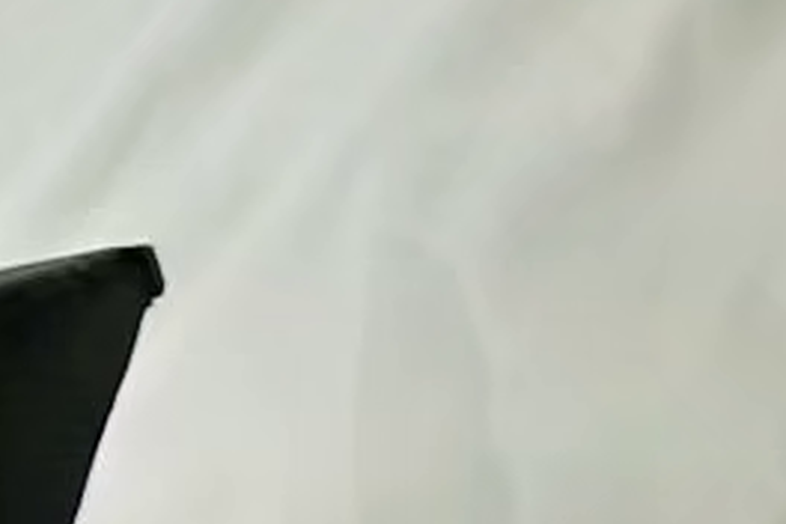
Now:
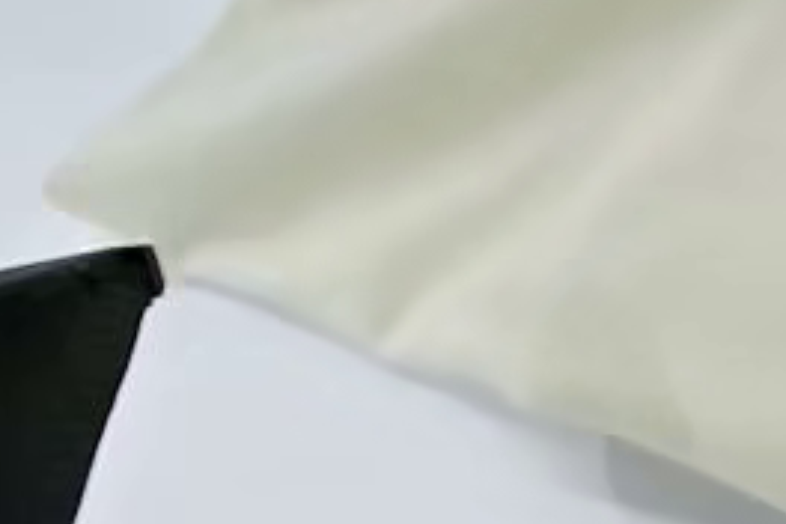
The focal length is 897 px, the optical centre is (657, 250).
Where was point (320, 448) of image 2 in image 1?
out of view
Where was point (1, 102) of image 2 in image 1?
out of view
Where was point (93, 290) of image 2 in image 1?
on the gripper
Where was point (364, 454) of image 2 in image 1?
out of view
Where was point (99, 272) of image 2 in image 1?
on the gripper
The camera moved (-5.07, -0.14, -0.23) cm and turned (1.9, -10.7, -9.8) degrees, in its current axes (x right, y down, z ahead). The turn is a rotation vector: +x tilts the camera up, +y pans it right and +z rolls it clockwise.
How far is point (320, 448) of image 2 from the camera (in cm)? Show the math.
Same point in image 1: out of view, so can't triangulate
Depth: about 19.2 cm
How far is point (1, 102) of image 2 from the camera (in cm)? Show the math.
Same point in image 1: out of view, so can't triangulate
Depth: about 31.9 cm
